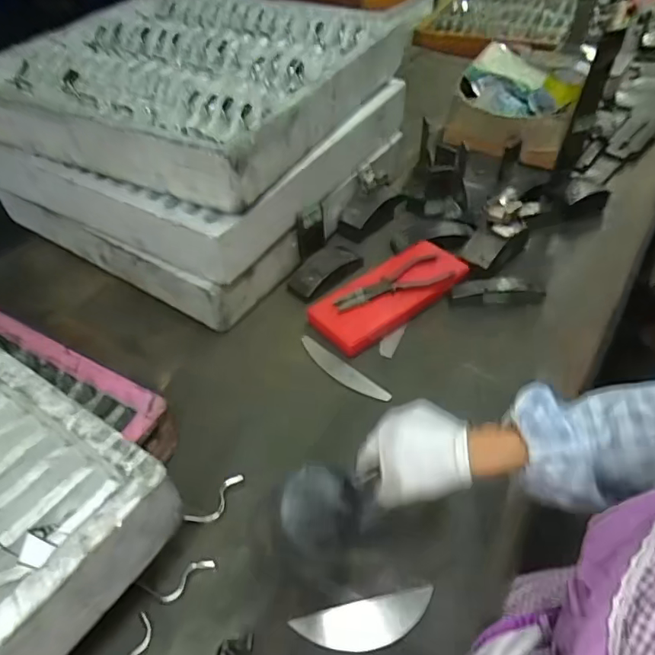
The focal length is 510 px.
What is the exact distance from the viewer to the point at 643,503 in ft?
0.910

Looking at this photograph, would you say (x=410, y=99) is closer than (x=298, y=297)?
No

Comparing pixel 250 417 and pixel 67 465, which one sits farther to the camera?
pixel 250 417

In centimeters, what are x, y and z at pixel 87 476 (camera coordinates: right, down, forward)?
(-21.1, 13.1, 43.1)

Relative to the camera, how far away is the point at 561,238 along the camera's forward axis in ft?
2.977

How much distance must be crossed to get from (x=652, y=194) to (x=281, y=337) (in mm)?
820

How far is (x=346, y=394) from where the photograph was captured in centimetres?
67.3

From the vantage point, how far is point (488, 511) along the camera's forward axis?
57.5cm

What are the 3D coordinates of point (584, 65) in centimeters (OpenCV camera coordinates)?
(57.2, -58.2, 118.8)

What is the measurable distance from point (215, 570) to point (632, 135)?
121.3 centimetres

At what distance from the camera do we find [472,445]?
1.409 ft

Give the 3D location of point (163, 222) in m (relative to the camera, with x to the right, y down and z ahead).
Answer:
(-0.214, -0.136, 0.657)

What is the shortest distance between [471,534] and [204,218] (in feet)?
1.640

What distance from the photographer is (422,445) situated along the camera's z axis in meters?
0.444

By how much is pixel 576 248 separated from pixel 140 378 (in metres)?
0.746

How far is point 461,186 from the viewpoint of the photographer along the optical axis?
971mm

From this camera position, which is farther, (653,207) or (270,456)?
(653,207)

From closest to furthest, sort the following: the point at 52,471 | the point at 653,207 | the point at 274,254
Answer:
the point at 52,471 → the point at 274,254 → the point at 653,207

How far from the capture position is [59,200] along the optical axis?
0.774m

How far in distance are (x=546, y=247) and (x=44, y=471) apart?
0.823 meters

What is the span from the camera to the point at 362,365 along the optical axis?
2.295 ft

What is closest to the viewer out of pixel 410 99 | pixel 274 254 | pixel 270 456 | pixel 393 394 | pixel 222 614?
pixel 222 614

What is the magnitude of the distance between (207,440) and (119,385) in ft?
0.404
